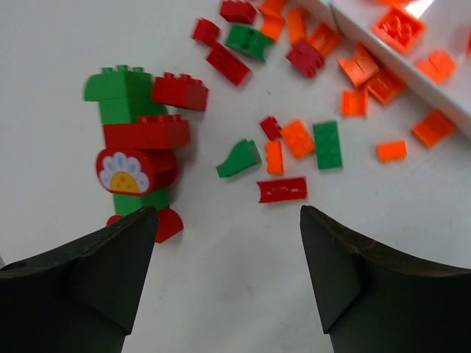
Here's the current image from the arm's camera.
The gripper stays where it is. In which sideways direction in the picture should the green brick at [126, 204] be moved to line up with it?

right

Would the fingers be to the left of the small green lego at [244, 38] in this picture? Return a boolean.

true

Is the small green lego at [244, 38] located up or down from the green brick at [126, 204], as seen in the picture?

up

fingertips past the green brick at [126, 204] after moving the gripper 10 cm forward? Return a boolean.

true

